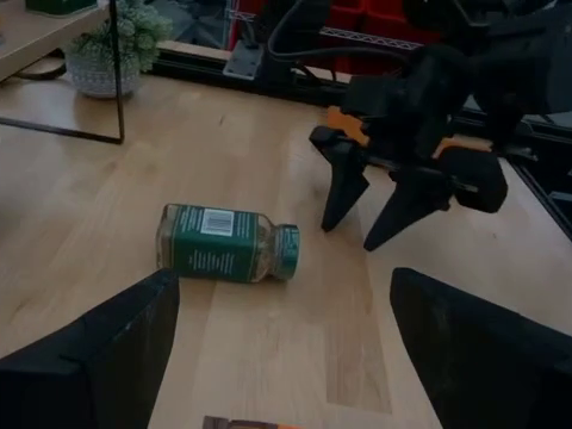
Operator: Work out how far point (7, 99) is from point (336, 130). (Unit: centimetres) No need to be exact.
Robot: The distance separating point (7, 99) and point (336, 130) is roughly 41 cm.
Operator: For this image, determine the depth of point (7, 99). (Unit: centimetres) No need to be exact.
Robot: In camera coordinates, point (7, 99) has a depth of 45 cm.
Operator: What's the depth of point (502, 292) in this frame? (Unit: centimetres) No need to be exact.
Robot: From the viewpoint of this photo, point (502, 292) is 37 cm away.
Operator: the depth at point (336, 130)? (Unit: centimetres) No need to be exact.
Robot: The estimated depth of point (336, 130) from the camera is 39 cm.
